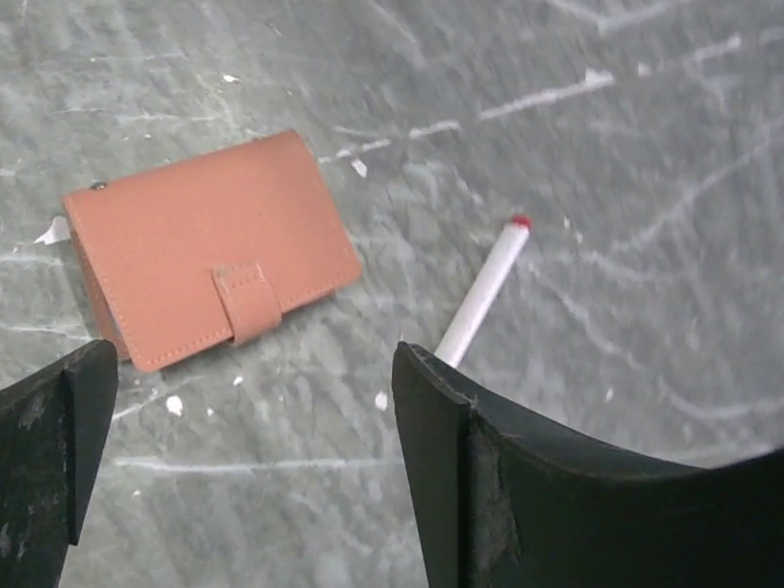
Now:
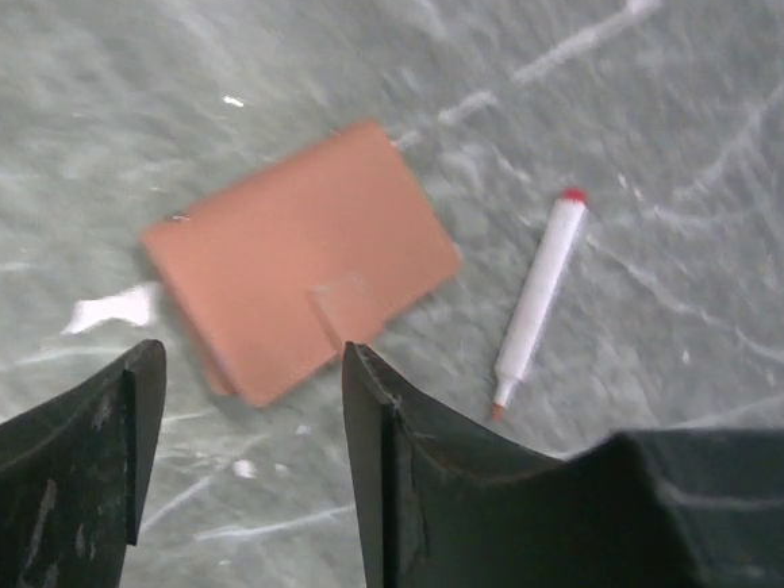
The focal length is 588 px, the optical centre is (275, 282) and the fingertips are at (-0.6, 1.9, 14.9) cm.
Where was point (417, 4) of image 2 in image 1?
[404, 38]
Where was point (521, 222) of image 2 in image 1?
[470, 237]
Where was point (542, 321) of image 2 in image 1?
[477, 326]
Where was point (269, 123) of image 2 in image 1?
[257, 103]
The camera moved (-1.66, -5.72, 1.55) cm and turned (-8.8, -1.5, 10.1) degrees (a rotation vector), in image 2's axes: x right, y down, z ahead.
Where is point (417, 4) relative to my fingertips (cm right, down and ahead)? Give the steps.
Same point in image 1: (404, 38)
Lens distortion: small
Without the rotation = (404, 38) rotated by (8.8, 1.5, -10.1) degrees = (374, -100)
Parallax in y = -100 - 4 = -104 px
Pixels from centre = -100 - 282 = -382 px
Depth = (focal length × move down - pixels from centre × move ahead) / parallax = (588 × (-5.72) - (-382) × 1.55) / (-104) = (-3363.36 - (-592.1)) / (-104) = -2771.26 / (-104) = 26.6 cm
Right of the camera = (x - centre x) × depth / focal length = (417 - 275) × 26.6 / 588 = 6.4 cm
Down from the camera = (y - centre y) × depth / focal length = (4 - 282) × 26.6 / 588 = -12.6 cm
From the fingertips = (right, down, depth) - fingertips = (6.4, -12.6, 26.6) - (-0.6, 1.9, 14.9) = (7.0, -14.5, 11.7) cm
Between the fingers? no
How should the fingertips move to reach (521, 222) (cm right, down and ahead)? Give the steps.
Same point in image 1: (470, 237)
Lens distortion: small
Without the rotation = (470, 237) rotated by (8.8, 1.5, -10.1) degrees = (474, 107)
Parallax in y = 107 - 222 = -115 px
Pixels from centre = 107 - 282 = -175 px
Depth = (focal length × move down - pixels from centre × move ahead) / parallax = (588 × (-5.72) - (-175) × 1.55) / (-115) = (-3363.36 - (-271.25)) / (-115) = -3092.11 / (-115) = 26.9 cm
Right of the camera = (x - centre x) × depth / focal length = (521 - 275) × 26.9 / 588 = 11.3 cm
Down from the camera = (y - centre y) × depth / focal length = (222 - 282) × 26.9 / 588 = -2.7 cm
From the fingertips = (right, down, depth) - fingertips = (11.3, -2.7, 26.9) - (-0.6, 1.9, 14.9) = (11.9, -4.6, 12.0) cm
Between the fingers? no
